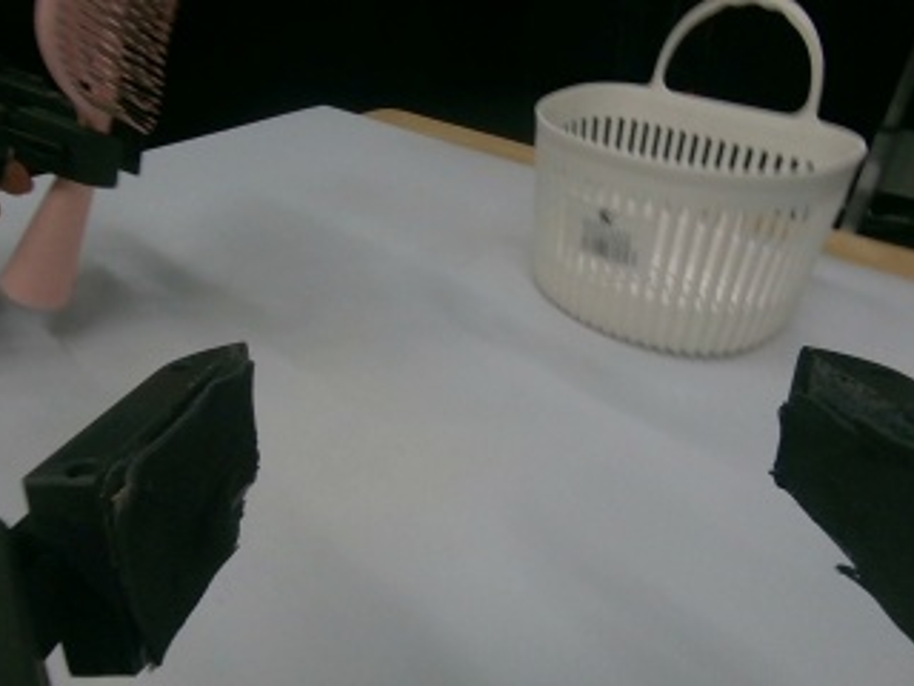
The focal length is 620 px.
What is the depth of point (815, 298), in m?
0.37
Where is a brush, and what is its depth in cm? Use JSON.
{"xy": [87, 87], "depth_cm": 25.2}
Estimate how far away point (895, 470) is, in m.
0.07
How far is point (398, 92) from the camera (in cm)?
158.3
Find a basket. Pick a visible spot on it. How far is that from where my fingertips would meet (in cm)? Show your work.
Where the fingertips would meet: at (502, 378), depth ≈ 11.2 cm
Basket: at (689, 215), depth ≈ 27.3 cm
Forward = object depth - fingertip depth = 27.3 - 11.2 = 16.1 cm
Right of the fingertips ≈ 9.6 cm
Down from the fingertips ≈ -6.2 cm
Straight-line distance = √(forward² + right² + down²) = √(16.1² + 9.6² + (-6.2)²) = 19.7 cm
